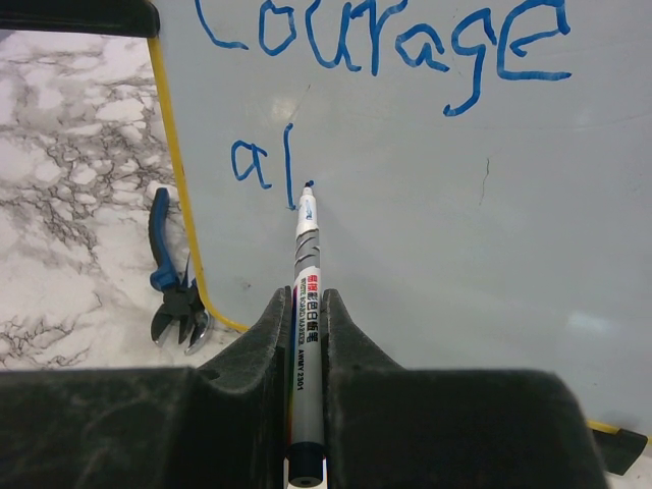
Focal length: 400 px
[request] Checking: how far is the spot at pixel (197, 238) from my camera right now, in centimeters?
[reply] Approx. 23.8 cm
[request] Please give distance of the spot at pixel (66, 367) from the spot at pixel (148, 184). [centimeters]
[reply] Approx. 17.5 cm
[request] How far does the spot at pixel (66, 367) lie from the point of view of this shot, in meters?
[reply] Approx. 0.290 m
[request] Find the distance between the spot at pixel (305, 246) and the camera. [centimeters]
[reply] Approx. 15.8 cm
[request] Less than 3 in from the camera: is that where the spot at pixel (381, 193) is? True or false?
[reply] False
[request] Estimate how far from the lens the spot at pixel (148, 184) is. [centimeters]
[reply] Approx. 38.1 cm
